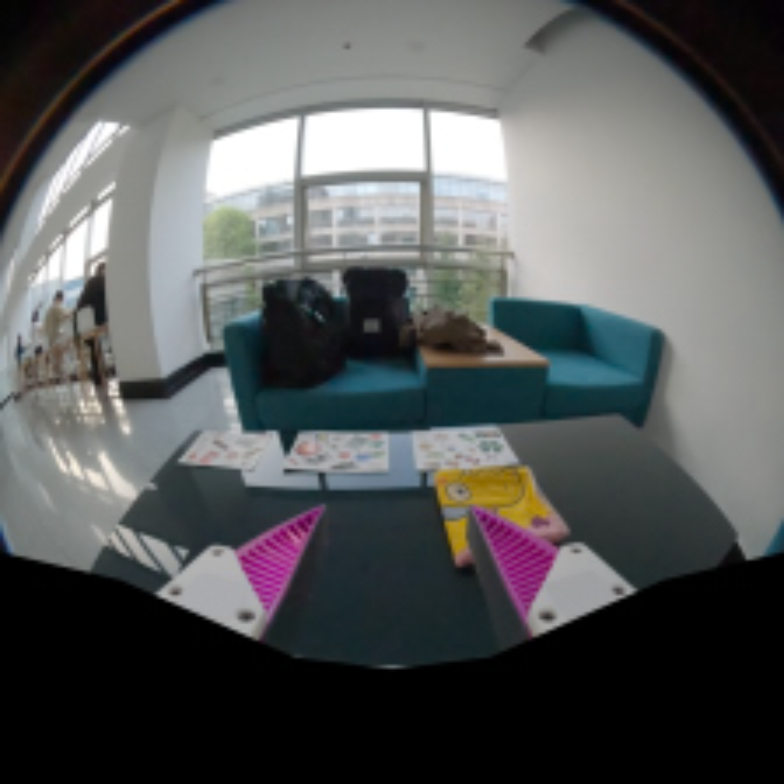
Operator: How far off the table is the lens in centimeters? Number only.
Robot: 35.4
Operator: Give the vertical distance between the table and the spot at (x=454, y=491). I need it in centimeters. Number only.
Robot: 2.6
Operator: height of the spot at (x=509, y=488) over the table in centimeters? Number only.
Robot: 2.2
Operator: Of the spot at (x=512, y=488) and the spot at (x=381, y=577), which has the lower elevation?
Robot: spot at (x=381, y=577)
